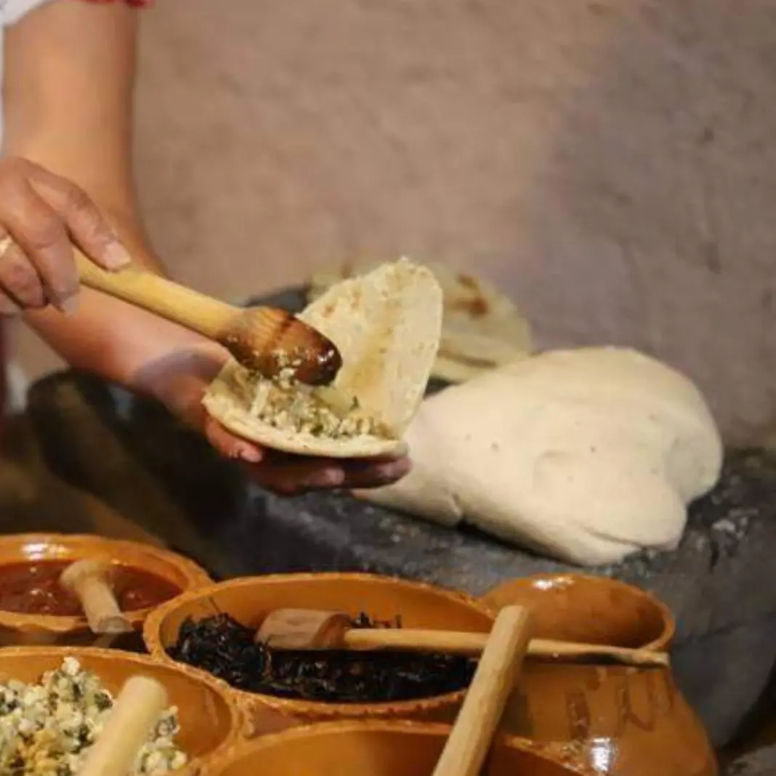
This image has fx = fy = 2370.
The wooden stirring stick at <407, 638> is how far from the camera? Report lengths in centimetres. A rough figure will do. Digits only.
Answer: 110
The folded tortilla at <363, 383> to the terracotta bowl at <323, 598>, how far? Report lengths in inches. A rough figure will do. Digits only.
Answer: 7
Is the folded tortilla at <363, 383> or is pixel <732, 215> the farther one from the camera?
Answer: pixel <732, 215>
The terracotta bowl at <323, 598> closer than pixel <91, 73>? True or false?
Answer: true
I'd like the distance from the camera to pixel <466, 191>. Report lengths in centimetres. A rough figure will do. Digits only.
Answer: 190
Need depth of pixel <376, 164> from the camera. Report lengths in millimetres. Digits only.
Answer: 1985
